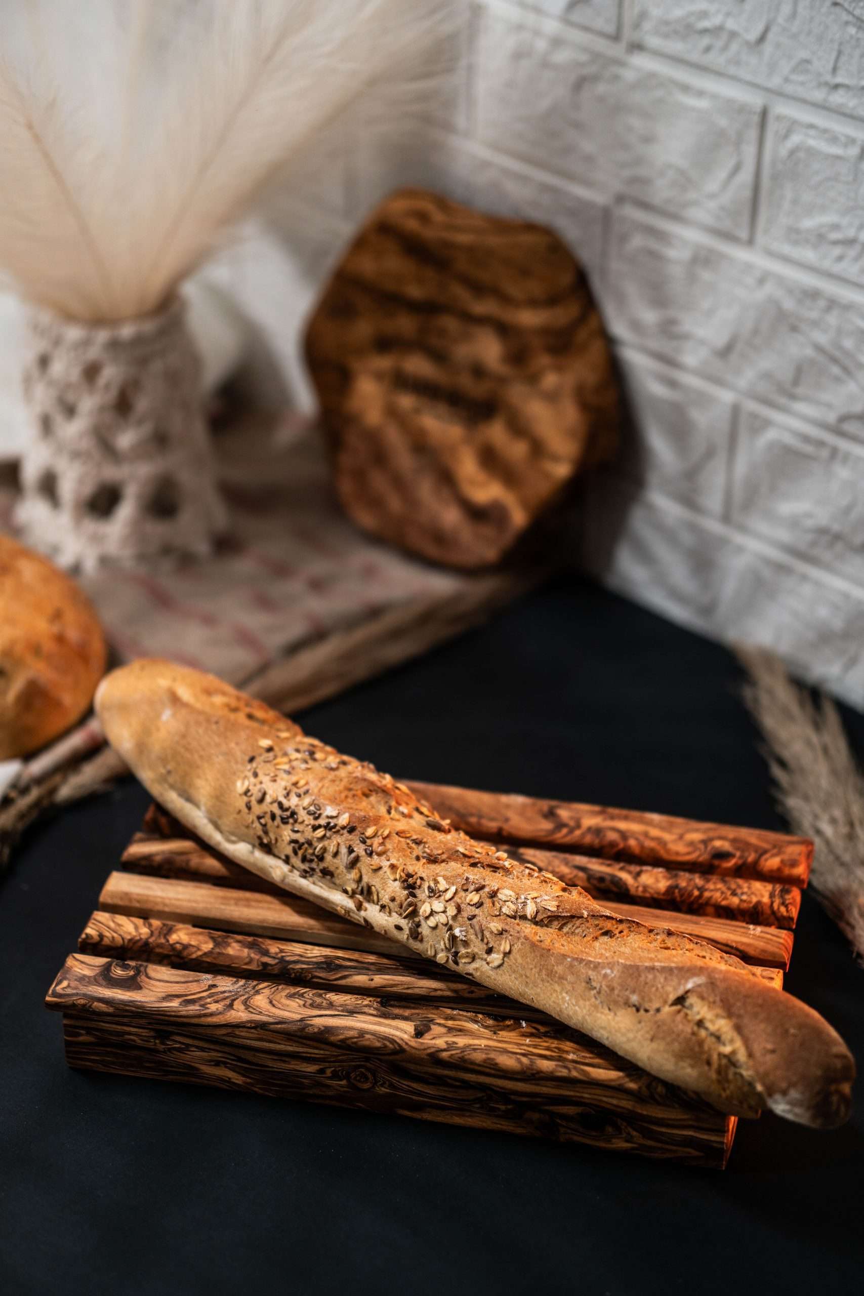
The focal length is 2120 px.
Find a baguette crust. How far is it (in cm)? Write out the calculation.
Position in the image: (464, 899)
Edge pixels: (96, 697), (848, 1107)
Span in pixels = sqrt((848 - 96)^2 + (1107 - 697)^2) = 857 px
Real span ≈ 42.1 cm
Distance = focal length * real span / span in pixels = 2120 * 42.1 / 857 = 104.1 cm
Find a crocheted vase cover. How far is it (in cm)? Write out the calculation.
Position in the image: (117, 442)
Edge pixels: (107, 325), (124, 564)
Span in pixels = sqrt((124 - 107)^2 + (564 - 325)^2) = 240 px
Real span ≈ 15.8 cm
Distance = focal length * real span / span in pixels = 2120 * 15.8 / 240 = 139.6 cm
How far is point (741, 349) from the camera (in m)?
1.296
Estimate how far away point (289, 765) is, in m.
1.116
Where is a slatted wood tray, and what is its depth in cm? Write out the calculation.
Position in the image: (399, 1007)
Edge pixels: (47, 1002), (788, 961)
Span in pixels = sqrt((788 - 47)^2 + (1002 - 961)^2) = 742 px
Real span ≈ 37.2 cm
Distance = focal length * real span / span in pixels = 2120 * 37.2 / 742 = 106.3 cm
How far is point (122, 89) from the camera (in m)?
1.249
